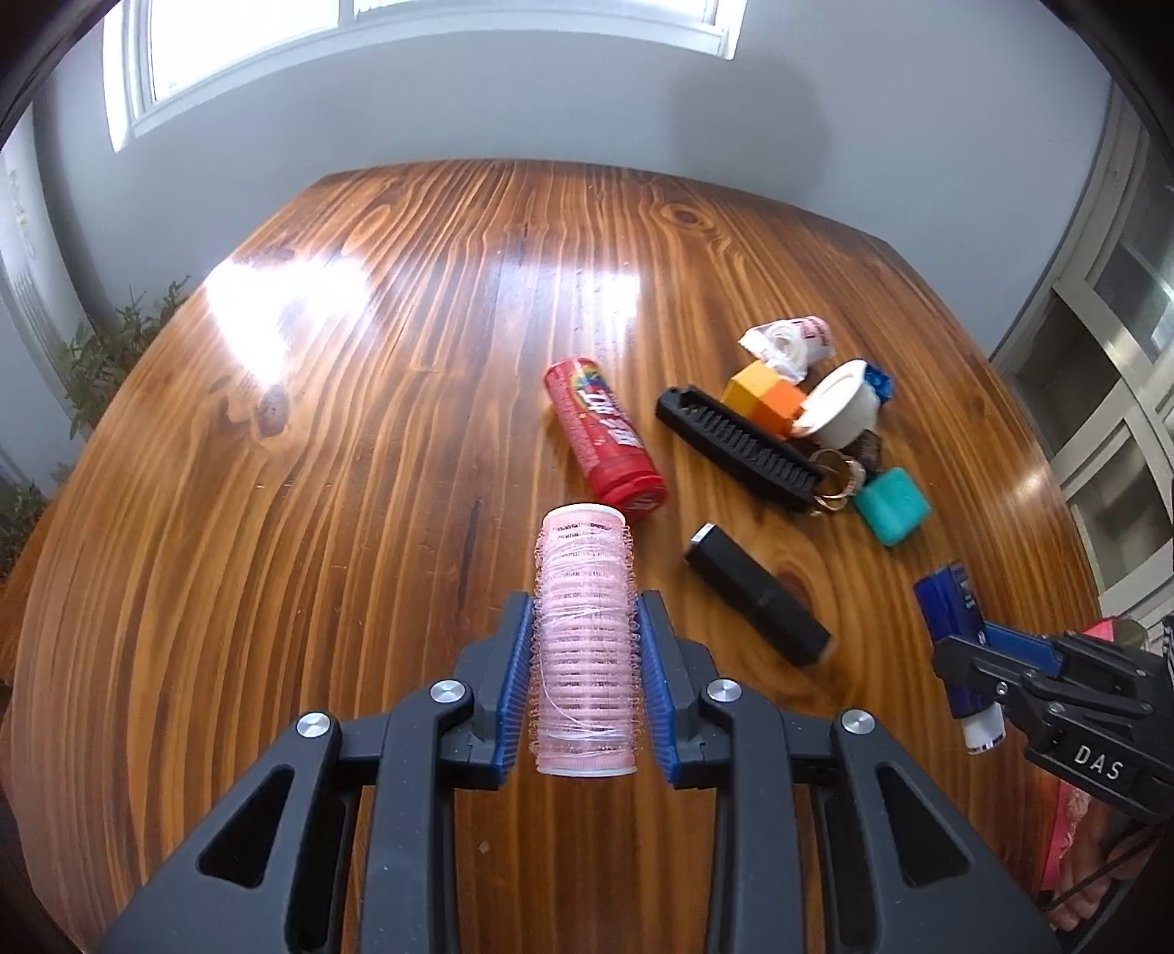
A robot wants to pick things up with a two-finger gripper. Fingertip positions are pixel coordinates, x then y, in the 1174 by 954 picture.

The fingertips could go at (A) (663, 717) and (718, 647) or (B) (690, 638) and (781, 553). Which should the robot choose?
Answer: B

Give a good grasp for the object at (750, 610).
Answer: [[713, 652], [780, 554]]

